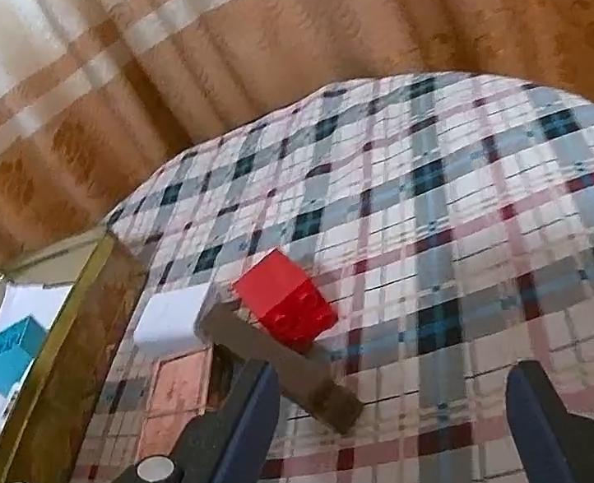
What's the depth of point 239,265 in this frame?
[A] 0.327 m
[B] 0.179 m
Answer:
A
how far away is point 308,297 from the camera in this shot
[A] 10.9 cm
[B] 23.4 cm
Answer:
B
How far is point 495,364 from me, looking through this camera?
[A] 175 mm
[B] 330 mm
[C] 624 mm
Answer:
A
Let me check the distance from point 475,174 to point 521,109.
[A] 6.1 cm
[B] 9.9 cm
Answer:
A
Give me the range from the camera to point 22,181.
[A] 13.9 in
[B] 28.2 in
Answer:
B
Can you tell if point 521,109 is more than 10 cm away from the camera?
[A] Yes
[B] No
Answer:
A
